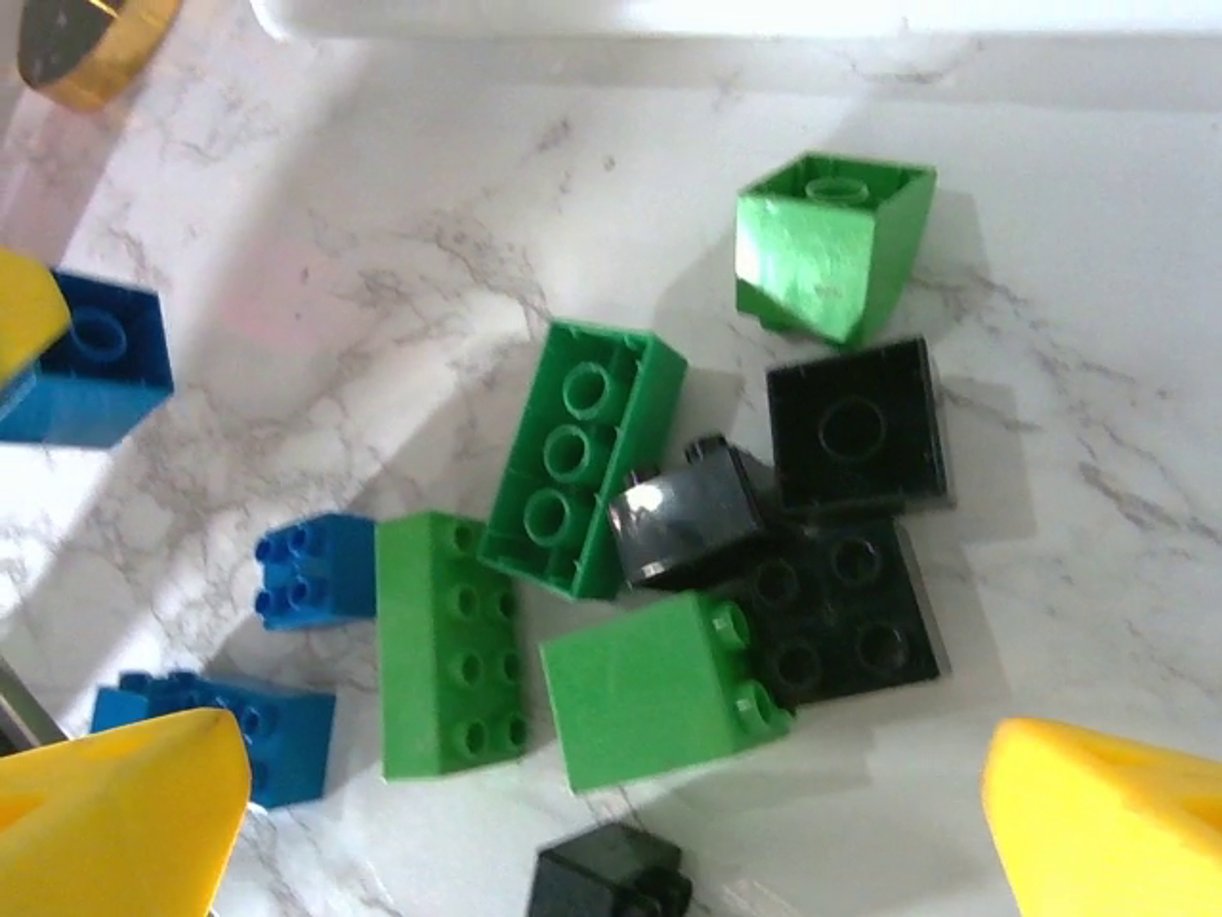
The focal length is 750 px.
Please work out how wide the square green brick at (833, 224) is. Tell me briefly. 4 centimeters wide.
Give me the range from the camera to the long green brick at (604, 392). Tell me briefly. About 18 centimeters from the camera.
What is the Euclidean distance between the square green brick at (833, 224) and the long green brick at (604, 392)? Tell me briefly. roughly 6 centimeters
